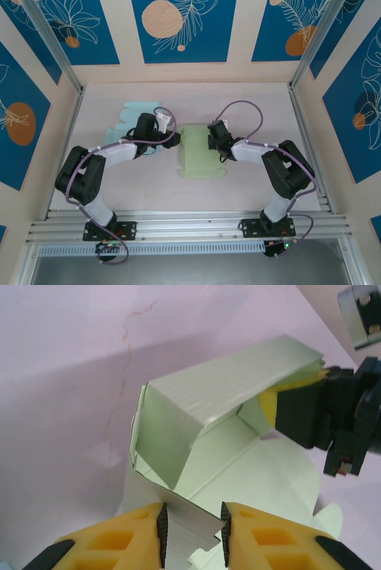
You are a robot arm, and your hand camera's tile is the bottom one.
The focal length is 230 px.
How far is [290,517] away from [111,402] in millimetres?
211

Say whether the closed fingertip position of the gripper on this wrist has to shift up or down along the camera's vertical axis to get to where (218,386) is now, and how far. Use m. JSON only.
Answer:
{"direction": "up", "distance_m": 0.055}

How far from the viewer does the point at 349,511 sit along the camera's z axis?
0.295 m

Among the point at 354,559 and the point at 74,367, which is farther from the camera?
the point at 74,367

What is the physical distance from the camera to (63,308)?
217 mm

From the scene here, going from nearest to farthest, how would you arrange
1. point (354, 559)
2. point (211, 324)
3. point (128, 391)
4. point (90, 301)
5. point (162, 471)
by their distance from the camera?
point (354, 559) → point (162, 471) → point (128, 391) → point (90, 301) → point (211, 324)

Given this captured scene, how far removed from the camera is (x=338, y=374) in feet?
0.610

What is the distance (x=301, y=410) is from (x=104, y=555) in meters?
0.178

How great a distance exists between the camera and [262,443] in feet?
0.877

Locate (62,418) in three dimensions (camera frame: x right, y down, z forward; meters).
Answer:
(-0.098, -0.007, 0.178)

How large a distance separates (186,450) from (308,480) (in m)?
0.231

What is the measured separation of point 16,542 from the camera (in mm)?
138

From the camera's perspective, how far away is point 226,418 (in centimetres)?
25.6

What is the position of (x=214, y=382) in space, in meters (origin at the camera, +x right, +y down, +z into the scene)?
(0.012, -0.023, 0.121)

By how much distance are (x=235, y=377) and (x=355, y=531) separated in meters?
0.284

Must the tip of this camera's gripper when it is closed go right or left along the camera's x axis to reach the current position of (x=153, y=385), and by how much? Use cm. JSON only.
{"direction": "left", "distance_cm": 1.9}

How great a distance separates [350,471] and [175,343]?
211 millimetres

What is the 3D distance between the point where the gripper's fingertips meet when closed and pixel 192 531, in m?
0.014

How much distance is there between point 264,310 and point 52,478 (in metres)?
0.412

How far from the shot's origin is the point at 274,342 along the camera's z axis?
0.183 meters

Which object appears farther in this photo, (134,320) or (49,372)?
(134,320)

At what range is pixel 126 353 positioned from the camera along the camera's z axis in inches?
9.06

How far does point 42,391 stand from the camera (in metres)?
0.179

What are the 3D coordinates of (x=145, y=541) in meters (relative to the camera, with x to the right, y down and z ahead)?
(-0.012, 0.031, 0.063)

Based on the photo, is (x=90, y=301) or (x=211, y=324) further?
(x=211, y=324)

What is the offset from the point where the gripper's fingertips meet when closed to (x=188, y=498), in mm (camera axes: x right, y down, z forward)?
(-3, 26, 105)

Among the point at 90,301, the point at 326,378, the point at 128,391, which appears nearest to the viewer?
the point at 326,378
